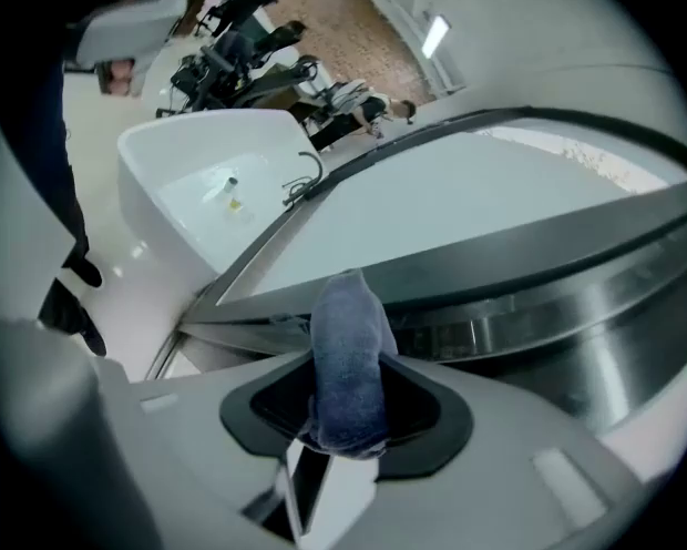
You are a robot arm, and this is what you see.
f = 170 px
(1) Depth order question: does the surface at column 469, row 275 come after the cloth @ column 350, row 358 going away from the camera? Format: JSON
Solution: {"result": true}
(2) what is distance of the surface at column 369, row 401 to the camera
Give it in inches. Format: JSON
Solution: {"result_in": 3.3}
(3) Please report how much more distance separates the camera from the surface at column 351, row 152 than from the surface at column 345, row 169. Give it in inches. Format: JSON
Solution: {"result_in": 21.5}
